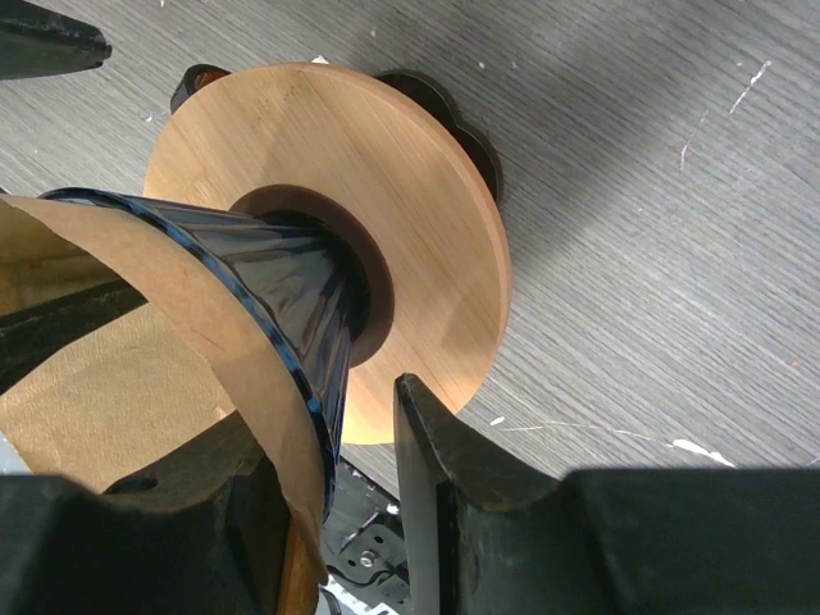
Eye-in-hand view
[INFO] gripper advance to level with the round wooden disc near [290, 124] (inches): 1.8
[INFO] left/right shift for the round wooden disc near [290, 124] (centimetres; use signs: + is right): -1.4
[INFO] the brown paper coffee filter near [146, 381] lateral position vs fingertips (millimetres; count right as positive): -52
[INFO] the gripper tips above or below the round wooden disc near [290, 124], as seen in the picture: below
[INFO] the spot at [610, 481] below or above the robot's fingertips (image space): below
